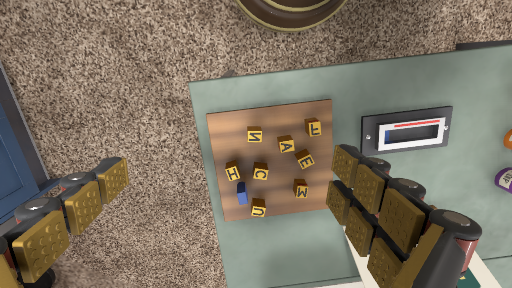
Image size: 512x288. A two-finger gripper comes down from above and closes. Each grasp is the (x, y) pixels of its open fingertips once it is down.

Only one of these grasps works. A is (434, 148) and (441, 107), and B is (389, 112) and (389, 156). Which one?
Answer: B

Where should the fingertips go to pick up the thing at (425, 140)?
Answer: [[405, 152], [409, 112]]

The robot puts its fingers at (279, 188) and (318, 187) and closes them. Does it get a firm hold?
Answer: Yes

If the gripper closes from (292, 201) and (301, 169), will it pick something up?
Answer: Yes

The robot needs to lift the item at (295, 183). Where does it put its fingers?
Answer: [[287, 186], [310, 187]]

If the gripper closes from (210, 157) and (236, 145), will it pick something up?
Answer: No

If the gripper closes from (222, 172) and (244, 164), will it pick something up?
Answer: Yes

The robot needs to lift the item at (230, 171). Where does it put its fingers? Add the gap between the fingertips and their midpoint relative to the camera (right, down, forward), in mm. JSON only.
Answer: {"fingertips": [[221, 172], [244, 164]], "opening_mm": 40, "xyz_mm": [-37, 40, 415]}

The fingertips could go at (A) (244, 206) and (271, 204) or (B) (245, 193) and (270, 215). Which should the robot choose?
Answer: A

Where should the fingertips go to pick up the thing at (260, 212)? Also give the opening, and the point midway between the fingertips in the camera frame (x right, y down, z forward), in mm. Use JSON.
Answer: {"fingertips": [[254, 216], [262, 191]], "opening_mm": 53, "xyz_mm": [4, 105, 440]}

